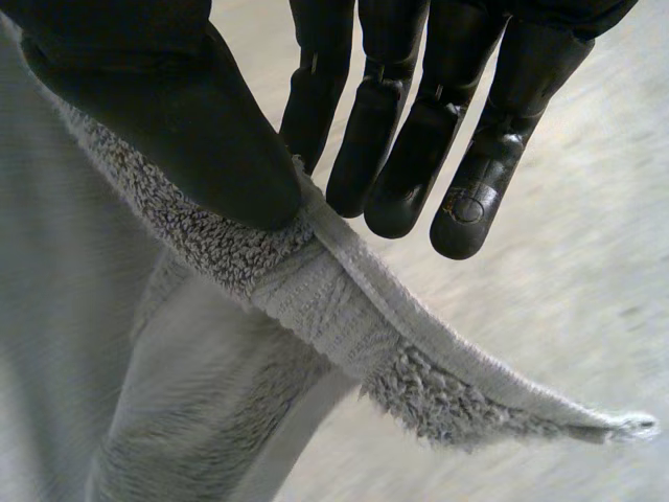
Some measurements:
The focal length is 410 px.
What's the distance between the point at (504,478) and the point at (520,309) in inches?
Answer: I'd say 8.9 inches.
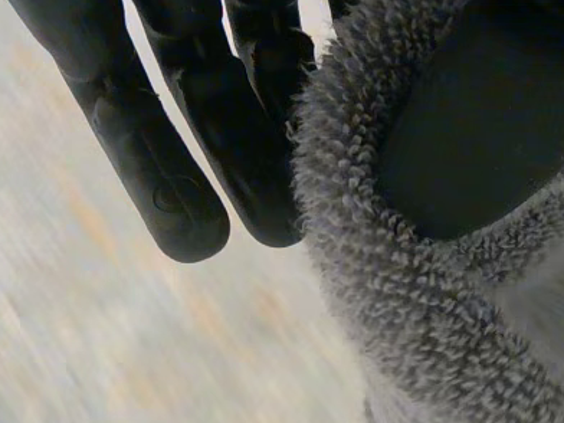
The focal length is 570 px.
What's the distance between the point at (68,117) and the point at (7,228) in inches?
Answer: I'd say 4.8 inches.
